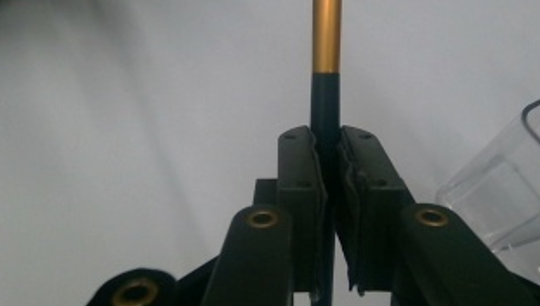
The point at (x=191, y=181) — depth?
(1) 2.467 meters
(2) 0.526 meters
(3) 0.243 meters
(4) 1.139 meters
3
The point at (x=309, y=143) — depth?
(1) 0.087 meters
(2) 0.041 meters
1
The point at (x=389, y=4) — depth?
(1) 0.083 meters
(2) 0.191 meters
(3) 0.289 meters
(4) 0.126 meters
3
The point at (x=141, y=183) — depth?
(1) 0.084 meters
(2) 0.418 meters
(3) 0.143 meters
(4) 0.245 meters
4
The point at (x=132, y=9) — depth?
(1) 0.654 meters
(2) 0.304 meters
2
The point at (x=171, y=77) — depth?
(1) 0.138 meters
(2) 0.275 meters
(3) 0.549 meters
2
